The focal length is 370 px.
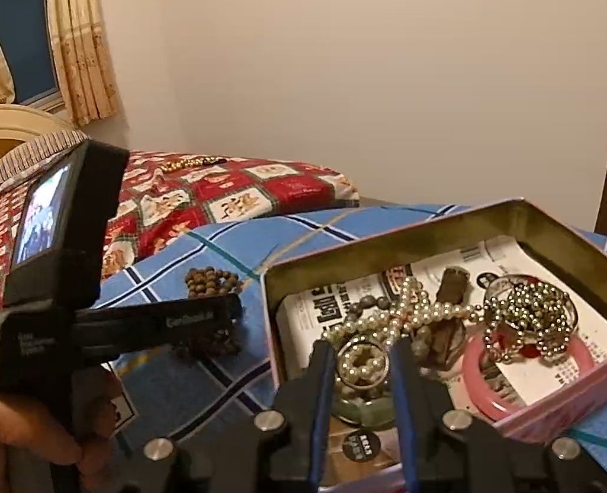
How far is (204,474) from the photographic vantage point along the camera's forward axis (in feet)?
0.217

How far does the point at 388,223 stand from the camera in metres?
0.316

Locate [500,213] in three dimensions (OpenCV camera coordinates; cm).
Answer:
(14.3, -2.5, 23.6)

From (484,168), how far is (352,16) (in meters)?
0.749

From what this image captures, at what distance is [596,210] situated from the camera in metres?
0.912

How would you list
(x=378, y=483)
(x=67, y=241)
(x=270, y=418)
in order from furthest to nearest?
(x=67, y=241), (x=378, y=483), (x=270, y=418)

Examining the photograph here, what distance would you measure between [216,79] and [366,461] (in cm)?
199.2

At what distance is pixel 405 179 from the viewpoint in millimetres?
1377

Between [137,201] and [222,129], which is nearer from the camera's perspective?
[137,201]

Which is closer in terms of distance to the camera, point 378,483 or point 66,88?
point 378,483

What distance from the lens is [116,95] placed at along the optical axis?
1909 millimetres

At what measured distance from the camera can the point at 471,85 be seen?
1018 mm

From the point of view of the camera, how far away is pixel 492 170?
1.118m

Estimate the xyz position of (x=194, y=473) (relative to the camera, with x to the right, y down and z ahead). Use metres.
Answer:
(-0.026, 0.049, 0.066)

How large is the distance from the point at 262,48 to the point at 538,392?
1.702m

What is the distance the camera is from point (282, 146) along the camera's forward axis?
171.9 centimetres

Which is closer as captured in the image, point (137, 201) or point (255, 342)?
point (255, 342)

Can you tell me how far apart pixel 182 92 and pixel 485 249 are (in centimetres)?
221.4

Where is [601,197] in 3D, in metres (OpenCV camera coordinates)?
(0.958, -0.174, 0.879)

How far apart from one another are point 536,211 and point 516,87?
986 mm

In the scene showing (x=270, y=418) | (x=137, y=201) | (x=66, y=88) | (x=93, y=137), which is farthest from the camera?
(x=93, y=137)

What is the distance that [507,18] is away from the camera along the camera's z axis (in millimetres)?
822

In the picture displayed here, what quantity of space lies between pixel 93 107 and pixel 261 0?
1131 mm
